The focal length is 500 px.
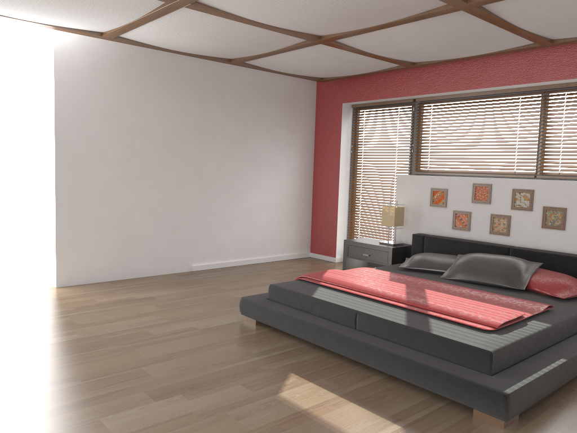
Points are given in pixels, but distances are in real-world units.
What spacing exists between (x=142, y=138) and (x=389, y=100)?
2946mm

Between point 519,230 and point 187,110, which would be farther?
point 187,110

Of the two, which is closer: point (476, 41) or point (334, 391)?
point (334, 391)

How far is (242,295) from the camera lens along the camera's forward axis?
4808 mm

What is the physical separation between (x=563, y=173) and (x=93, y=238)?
15.1 feet

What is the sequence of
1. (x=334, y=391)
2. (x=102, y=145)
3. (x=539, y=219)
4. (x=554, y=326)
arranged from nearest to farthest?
1. (x=334, y=391)
2. (x=554, y=326)
3. (x=539, y=219)
4. (x=102, y=145)

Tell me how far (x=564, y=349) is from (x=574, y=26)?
92.2 inches

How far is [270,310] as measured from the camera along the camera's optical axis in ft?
12.2

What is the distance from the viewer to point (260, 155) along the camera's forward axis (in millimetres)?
6338

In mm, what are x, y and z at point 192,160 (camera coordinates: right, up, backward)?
(-1098, 634, -5709)

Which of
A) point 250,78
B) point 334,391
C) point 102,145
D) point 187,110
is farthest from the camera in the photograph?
point 250,78

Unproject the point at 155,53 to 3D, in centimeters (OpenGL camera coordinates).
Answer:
(-141, 172, -530)

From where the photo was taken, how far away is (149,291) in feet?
15.8

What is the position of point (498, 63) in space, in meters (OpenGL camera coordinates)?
(2.08, 1.51, -4.93)

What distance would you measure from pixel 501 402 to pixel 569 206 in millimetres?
2672

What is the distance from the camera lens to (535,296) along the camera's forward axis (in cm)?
384

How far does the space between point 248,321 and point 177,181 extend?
88.6 inches

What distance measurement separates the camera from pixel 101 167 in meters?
5.03

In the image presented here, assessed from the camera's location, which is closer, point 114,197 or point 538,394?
point 538,394

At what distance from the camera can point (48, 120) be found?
4860mm

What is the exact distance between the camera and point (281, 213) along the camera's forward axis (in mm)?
6659

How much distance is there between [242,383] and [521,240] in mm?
3191

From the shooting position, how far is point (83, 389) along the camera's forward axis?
268 cm
